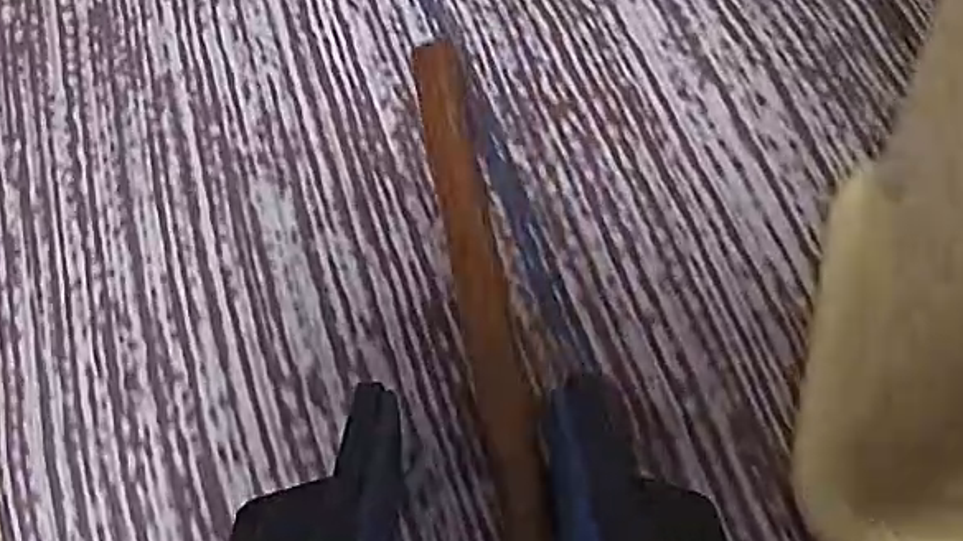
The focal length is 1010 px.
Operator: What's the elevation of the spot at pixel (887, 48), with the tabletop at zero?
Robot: 0.0 inches
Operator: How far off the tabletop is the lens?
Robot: 5.0 inches
